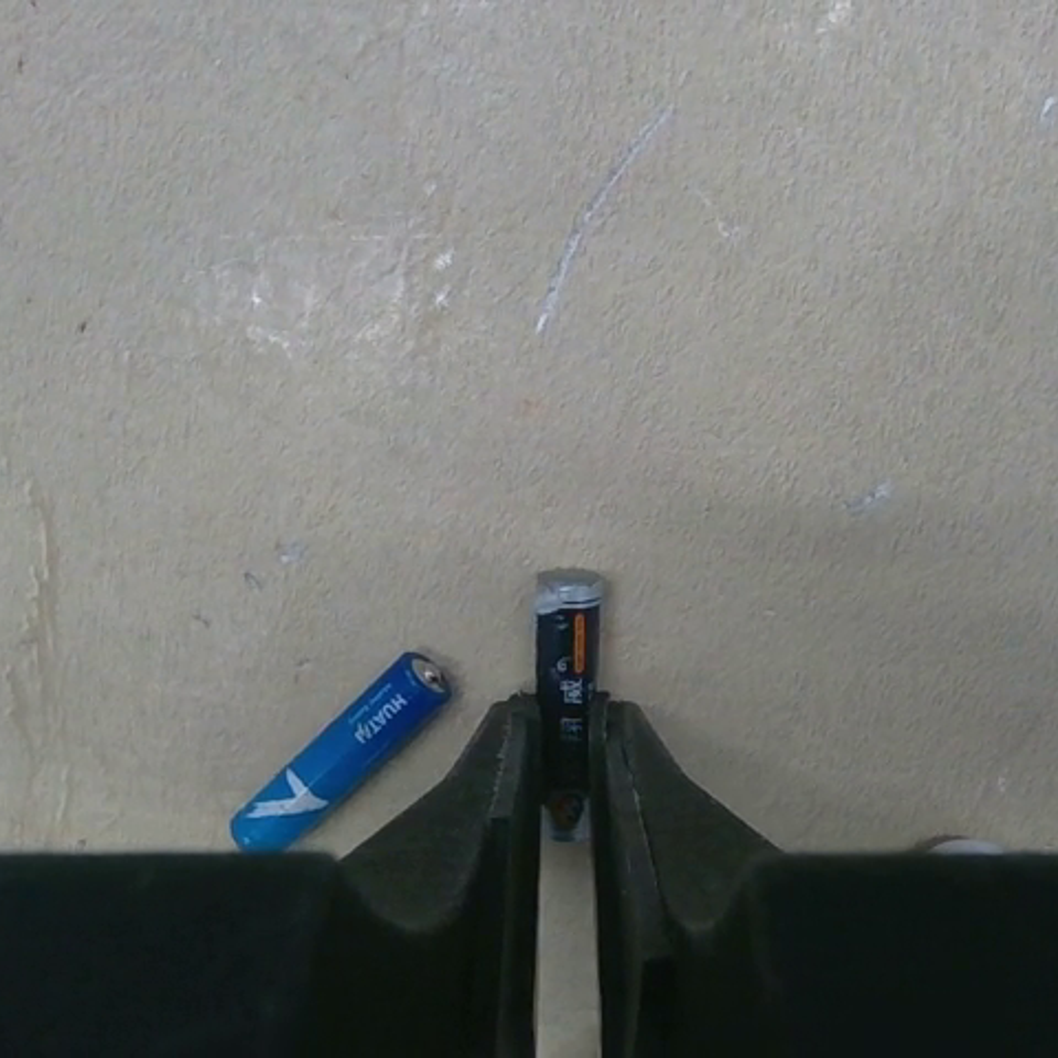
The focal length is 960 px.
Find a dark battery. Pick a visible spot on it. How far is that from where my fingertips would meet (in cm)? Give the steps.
Where the fingertips would meet: at (569, 712), depth ≈ 14.8 cm
Dark battery: at (567, 605), depth ≈ 14.4 cm
Ahead = object depth - fingertip depth = 14.4 - 14.8 = -0.4 cm
Right of the fingertips ≈ 0.0 cm
Down from the fingertips ≈ -1.7 cm
Straight-line distance = √(ahead² + right² + down²) = √((-0.4)² + 0.0² + (-1.7)²) = 1.7 cm
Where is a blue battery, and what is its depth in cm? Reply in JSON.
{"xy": [360, 739], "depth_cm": 14.7}
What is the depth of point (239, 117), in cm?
14.0
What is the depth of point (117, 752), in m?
0.161
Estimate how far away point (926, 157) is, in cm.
13.4
